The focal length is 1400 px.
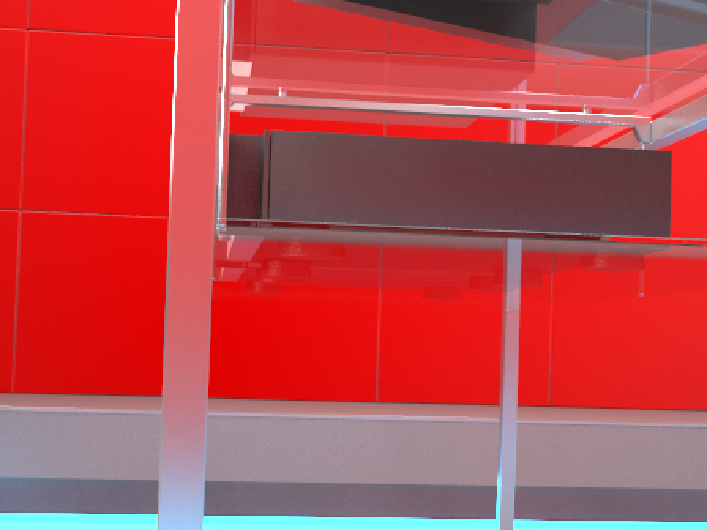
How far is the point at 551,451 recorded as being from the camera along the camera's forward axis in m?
3.18

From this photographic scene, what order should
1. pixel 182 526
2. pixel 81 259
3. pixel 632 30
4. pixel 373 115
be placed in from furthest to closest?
pixel 81 259, pixel 373 115, pixel 632 30, pixel 182 526

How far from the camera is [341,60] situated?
1.38 m

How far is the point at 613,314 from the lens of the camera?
4030 mm

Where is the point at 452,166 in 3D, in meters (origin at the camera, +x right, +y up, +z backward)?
(0.08, 0.08, -1.12)

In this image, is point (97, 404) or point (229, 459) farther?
point (97, 404)

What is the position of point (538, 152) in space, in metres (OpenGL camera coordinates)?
(0.15, 0.09, -1.13)

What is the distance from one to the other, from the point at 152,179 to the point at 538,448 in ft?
4.57

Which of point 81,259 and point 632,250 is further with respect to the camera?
point 81,259

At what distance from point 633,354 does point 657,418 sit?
0.60 meters

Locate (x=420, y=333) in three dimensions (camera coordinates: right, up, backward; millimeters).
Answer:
(191, -195, -3968)

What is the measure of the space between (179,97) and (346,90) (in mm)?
771

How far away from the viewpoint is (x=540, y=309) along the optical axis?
4009mm

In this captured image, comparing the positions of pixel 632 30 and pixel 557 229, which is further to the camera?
pixel 632 30

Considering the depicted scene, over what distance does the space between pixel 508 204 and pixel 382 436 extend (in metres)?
2.06

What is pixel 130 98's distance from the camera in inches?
154

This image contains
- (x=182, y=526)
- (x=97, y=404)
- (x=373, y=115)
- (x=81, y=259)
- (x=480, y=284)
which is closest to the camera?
(x=182, y=526)

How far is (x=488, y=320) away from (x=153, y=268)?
95cm

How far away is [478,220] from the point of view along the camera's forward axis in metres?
1.12

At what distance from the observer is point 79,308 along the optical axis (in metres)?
3.87

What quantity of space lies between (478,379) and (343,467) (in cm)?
94

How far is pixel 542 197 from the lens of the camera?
1123 millimetres

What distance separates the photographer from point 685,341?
4051mm
